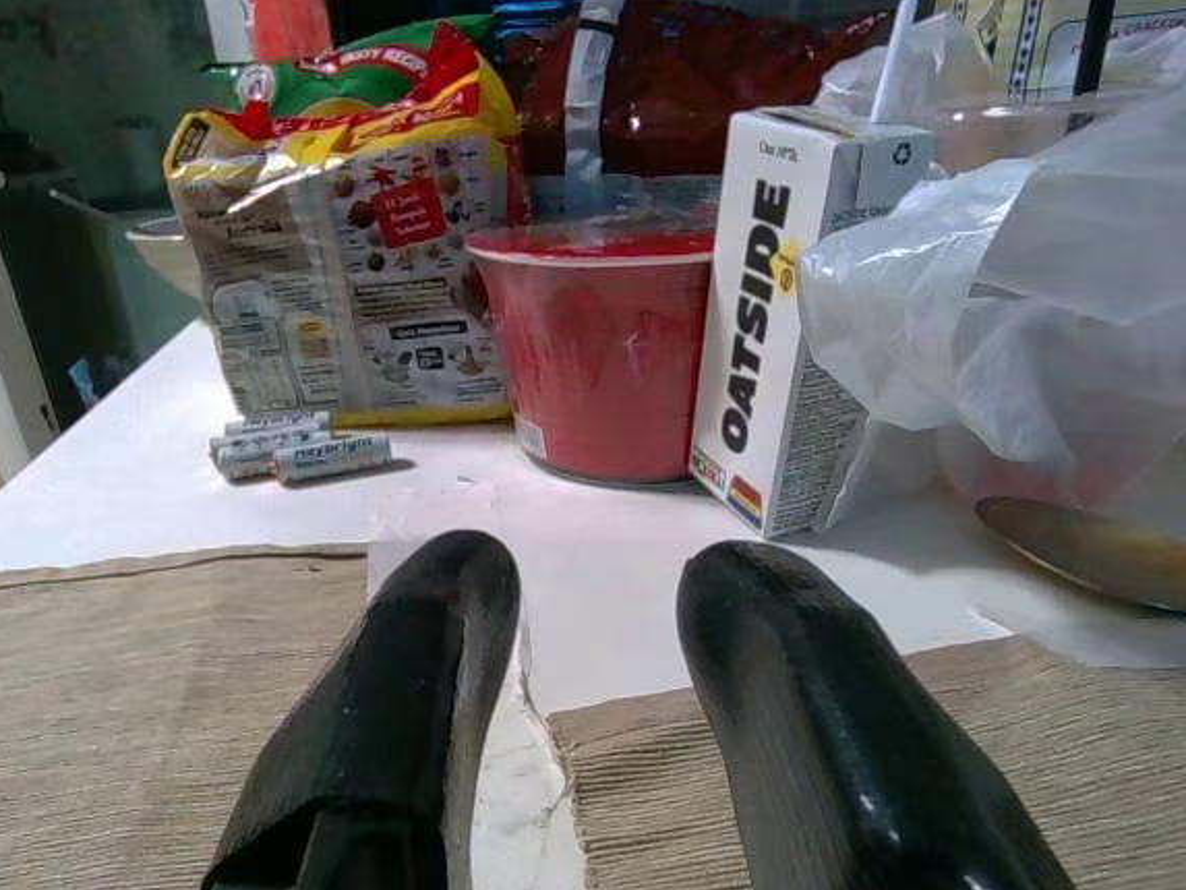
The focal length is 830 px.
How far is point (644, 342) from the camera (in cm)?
28.5
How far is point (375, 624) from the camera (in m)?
0.076
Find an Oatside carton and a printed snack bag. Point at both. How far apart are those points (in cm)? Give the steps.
Oatside carton: at (810, 172), depth ≈ 21.7 cm
Printed snack bag: at (328, 226), depth ≈ 35.3 cm
Gap in the image plane ≈ 16.2 cm
Depth gap = 35.3 − 21.7 = 13.6 cm
Distance = √(gap in the image plane² + depth gap²) = √(16.2² + 13.6²) = 21.2 cm
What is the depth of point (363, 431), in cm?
39.5
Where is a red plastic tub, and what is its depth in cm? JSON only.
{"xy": [599, 303], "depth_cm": 28.1}
